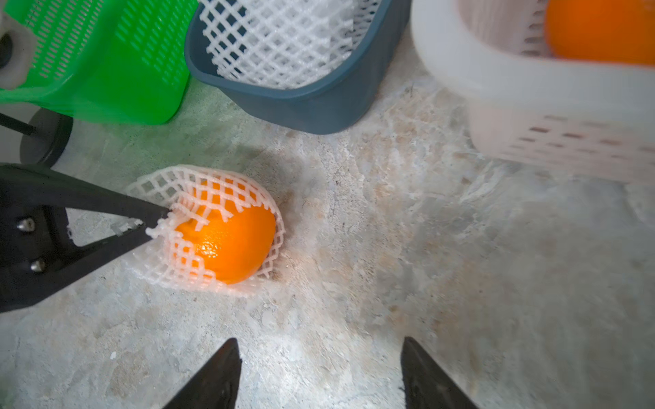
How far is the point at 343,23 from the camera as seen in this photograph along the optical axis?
0.149 metres

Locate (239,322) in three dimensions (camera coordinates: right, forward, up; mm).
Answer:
(-66, 197, -84)

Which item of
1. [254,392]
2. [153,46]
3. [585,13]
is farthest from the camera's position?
[153,46]

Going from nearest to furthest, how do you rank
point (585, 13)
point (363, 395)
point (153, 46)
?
point (585, 13)
point (363, 395)
point (153, 46)

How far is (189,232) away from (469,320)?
0.186 m

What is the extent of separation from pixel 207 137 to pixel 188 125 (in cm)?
3.9

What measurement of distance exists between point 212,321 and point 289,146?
0.164 metres

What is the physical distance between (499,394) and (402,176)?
13.4 centimetres

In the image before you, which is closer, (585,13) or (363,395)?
(585,13)

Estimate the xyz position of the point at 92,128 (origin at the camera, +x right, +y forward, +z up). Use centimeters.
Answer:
(-35.2, 36.1, 13.0)

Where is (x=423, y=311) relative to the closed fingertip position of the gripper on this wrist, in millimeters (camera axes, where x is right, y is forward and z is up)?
(69, 54, -7)

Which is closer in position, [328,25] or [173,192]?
[328,25]

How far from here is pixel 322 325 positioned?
172mm

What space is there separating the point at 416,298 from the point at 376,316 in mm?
29

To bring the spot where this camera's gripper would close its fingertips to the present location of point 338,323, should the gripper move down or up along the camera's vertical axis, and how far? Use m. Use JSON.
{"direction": "down", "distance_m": 0.022}

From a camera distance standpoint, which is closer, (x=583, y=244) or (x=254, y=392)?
(x=583, y=244)

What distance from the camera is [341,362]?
161mm

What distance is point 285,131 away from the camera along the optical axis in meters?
0.220

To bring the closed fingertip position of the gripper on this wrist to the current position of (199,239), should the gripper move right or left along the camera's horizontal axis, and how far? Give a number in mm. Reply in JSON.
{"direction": "left", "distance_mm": 79}

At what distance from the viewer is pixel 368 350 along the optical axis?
15.7 centimetres

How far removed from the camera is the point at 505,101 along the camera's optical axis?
63 millimetres

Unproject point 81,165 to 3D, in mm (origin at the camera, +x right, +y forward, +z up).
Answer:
(-359, 350, 74)

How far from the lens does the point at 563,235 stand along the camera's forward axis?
0.434 feet

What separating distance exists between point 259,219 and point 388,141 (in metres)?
0.114

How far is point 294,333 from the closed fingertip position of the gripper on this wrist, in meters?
0.091

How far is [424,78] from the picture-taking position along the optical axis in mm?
180

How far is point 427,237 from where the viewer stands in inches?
6.20
